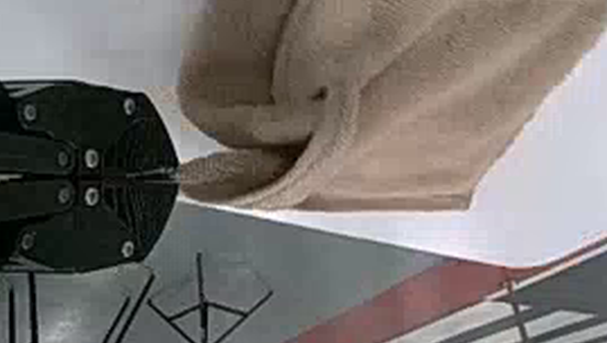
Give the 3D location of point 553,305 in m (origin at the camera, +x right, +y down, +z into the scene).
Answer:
(1.988, 1.067, 3.727)

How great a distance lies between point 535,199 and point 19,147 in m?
0.382

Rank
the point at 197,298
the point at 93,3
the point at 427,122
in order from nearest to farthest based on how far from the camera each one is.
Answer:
the point at 93,3
the point at 427,122
the point at 197,298

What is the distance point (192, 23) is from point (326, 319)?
133.11 inches

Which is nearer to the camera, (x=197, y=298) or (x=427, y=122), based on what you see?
(x=427, y=122)

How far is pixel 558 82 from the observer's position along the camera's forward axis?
274 millimetres

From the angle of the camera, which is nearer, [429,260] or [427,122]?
[427,122]

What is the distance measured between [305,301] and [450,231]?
273.3 centimetres

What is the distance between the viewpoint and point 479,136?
31.2 centimetres

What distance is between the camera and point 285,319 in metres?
3.329

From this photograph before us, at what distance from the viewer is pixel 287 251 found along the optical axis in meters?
2.403

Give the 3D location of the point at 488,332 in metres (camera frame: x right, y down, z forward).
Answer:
(1.642, 1.432, 4.212)

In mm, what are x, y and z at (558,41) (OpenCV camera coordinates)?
(134, -68, 248)

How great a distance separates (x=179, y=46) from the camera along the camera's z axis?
242 mm

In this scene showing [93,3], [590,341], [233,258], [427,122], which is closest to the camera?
[93,3]

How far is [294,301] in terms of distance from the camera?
304.7 centimetres

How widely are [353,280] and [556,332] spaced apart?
9.259 feet

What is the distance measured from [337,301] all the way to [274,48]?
9.937ft

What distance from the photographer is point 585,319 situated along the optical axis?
420.0cm

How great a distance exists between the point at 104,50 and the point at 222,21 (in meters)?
0.061

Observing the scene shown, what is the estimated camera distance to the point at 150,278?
254.2 cm

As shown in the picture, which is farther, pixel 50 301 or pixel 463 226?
pixel 50 301

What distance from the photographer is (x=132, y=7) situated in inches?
8.74
